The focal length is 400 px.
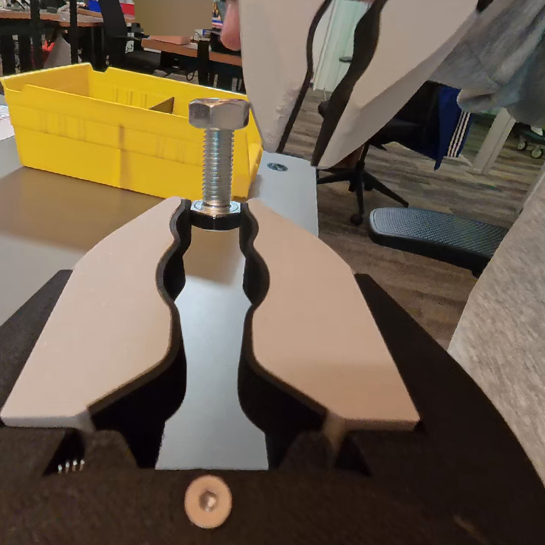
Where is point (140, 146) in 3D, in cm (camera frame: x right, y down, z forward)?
(-14.9, -14.1, 41.2)

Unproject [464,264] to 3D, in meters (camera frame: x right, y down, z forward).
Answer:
(0.185, -0.012, 0.429)

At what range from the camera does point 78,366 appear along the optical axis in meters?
0.07

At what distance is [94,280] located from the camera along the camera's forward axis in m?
0.09

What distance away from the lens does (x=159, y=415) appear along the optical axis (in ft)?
0.24

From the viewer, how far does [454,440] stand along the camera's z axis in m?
0.07

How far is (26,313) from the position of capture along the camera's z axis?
0.08 metres

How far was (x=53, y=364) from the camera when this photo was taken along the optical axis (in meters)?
0.07

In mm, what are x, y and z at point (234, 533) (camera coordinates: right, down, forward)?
(-5, 31, 51)

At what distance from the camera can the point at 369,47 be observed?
10.9 centimetres

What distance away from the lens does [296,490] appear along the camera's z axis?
55 mm

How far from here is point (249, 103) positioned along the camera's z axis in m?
0.11
